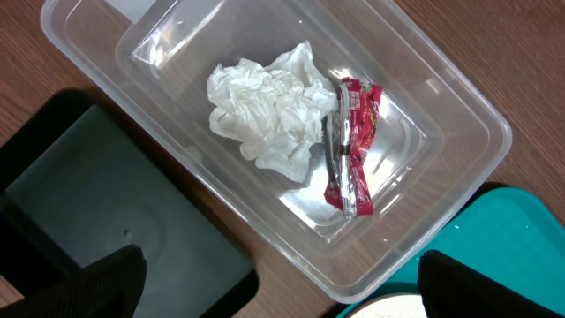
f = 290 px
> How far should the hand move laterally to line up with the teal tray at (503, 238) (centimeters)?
25.1 cm to the right
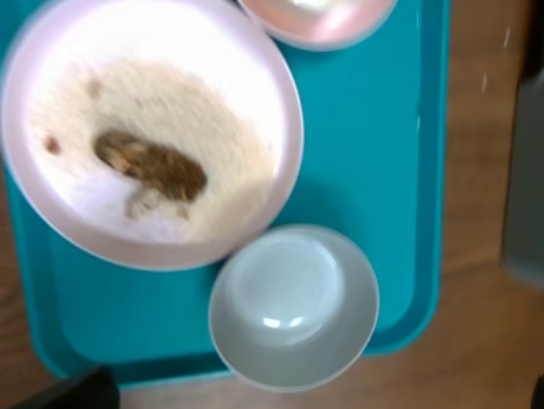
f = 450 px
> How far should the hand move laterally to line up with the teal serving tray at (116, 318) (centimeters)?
15.3 cm to the left
